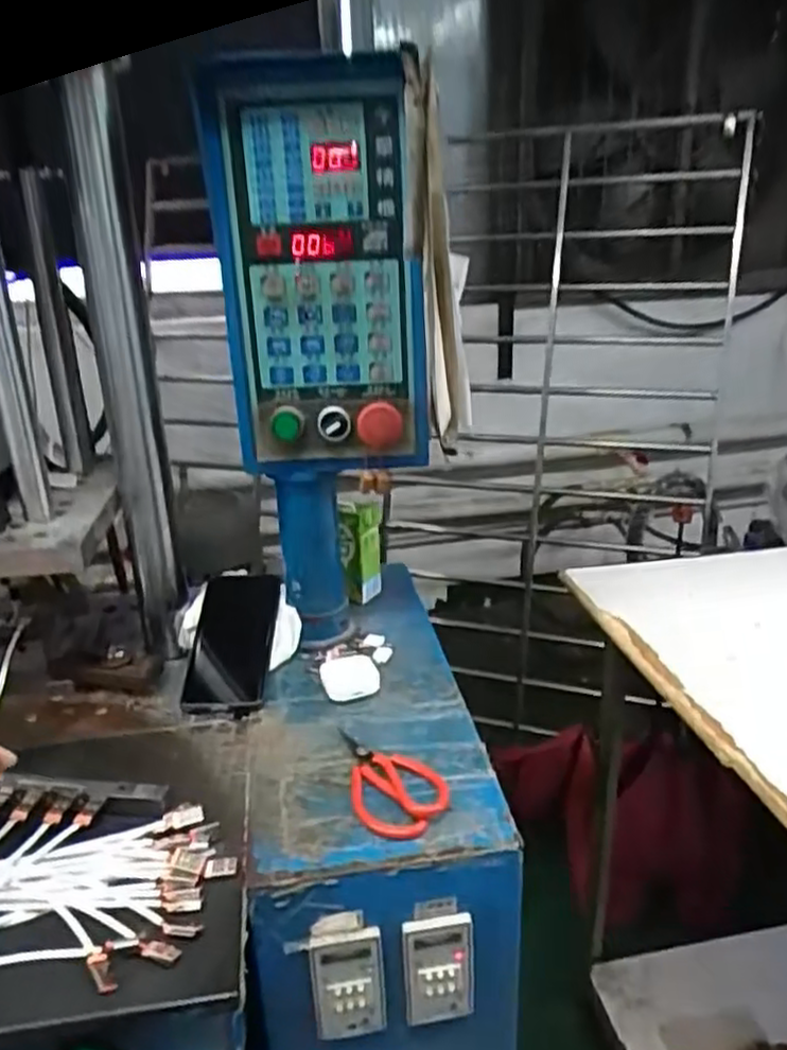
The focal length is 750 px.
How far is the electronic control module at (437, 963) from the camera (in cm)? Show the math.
Opposite edges: (435, 902), (442, 1022)
Real size ≈ 8.7 cm
Size in the image = √((442 - 435)² + (1022 - 902)²) = 120 px
Depth = focal length × real size / size in the image = 750 × 8.7 / 120 = 54.4 cm
